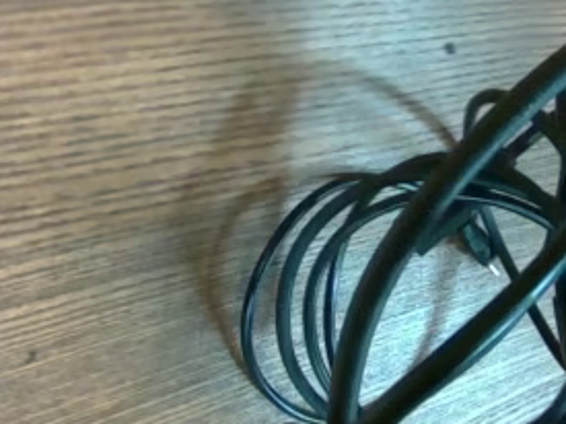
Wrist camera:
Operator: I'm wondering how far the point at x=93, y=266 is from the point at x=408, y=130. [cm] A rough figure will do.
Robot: 10 cm
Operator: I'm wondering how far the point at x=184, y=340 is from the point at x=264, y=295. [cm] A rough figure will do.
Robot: 3 cm
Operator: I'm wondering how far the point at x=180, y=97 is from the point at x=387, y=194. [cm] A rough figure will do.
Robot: 7 cm
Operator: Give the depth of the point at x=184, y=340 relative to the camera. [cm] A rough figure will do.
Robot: Around 19 cm.
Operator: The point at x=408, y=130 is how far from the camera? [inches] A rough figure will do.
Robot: Somewhere near 8 in.
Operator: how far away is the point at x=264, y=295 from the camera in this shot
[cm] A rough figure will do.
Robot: 20 cm, roughly.
